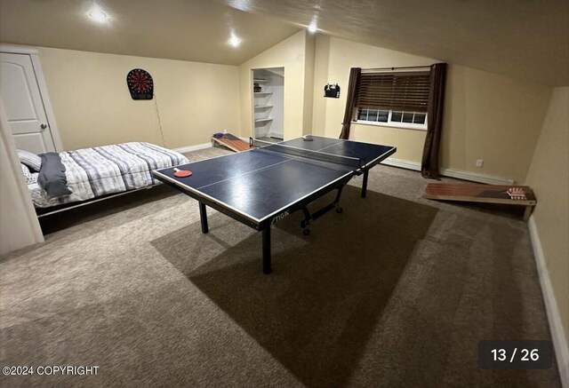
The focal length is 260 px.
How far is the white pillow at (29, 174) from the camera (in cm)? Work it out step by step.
Edge pixels: (23, 163), (30, 184)
True size ≈ 23.8 cm
Size in the image = √((30 − 23)² + (184 − 163)²) = 22 px
Depth = focal length × true size ÷ size in the image = 260 × 23.8 ÷ 22 = 281.3 cm
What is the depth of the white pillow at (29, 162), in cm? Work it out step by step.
Edge pixels: (17, 155), (41, 163)
True size ≈ 28.9 cm
Size in the image = √((41 − 17)² + (163 − 155)²) = 25 px
Depth = focal length × true size ÷ size in the image = 260 × 28.9 ÷ 25 = 300.6 cm
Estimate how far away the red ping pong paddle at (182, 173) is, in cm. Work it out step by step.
Edge pixels: (174, 171), (192, 174)
True size ≈ 16.5 cm
Size in the image = √((192 − 174)² + (174 − 171)²) = 18 px
Depth = focal length × true size ÷ size in the image = 260 × 16.5 ÷ 18 = 238.3 cm
